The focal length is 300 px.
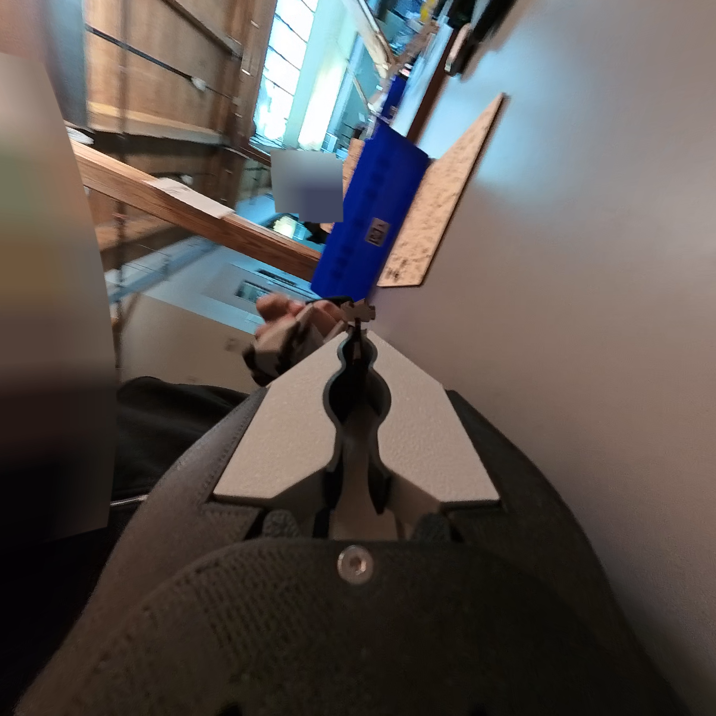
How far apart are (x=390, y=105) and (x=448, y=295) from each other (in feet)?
6.65

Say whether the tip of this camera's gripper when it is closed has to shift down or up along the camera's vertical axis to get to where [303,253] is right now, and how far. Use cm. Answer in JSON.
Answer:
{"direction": "up", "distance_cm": 67.1}

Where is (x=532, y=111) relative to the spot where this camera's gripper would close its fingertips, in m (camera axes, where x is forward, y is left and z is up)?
(0.057, -0.122, 0.158)

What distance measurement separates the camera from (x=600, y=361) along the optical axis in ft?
0.33

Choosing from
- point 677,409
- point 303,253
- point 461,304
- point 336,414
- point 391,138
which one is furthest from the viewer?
point 303,253

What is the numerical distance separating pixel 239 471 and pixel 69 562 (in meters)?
0.31

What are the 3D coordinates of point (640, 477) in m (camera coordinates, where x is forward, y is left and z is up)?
(0.079, -0.074, -0.032)

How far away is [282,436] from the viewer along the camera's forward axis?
7.8cm

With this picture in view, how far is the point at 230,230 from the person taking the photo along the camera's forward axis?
191.0 centimetres

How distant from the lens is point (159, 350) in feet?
14.22

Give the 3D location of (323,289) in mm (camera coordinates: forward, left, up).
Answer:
(551, 64, 125)

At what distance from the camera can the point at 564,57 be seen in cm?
19.6

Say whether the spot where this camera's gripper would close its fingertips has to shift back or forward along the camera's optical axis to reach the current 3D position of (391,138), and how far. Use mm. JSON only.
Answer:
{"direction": "forward", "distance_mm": 294}

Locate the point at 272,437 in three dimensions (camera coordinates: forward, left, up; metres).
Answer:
(0.078, 0.022, -0.021)

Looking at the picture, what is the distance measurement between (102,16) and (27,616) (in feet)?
15.21

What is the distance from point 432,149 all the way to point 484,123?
0.24m

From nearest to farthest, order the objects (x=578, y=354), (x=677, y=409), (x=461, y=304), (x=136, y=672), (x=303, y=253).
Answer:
(x=136, y=672) → (x=677, y=409) → (x=578, y=354) → (x=461, y=304) → (x=303, y=253)

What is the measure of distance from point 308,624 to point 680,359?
107mm

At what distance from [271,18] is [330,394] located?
23.140 ft

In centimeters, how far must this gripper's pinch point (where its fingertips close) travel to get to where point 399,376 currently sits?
5.8

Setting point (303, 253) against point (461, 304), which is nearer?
point (461, 304)

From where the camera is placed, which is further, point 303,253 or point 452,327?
point 303,253

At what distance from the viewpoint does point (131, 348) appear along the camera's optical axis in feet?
14.02

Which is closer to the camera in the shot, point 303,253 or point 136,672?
point 136,672

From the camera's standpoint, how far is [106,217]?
3621mm

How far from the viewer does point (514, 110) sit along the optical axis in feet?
0.78

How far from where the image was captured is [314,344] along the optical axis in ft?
0.66
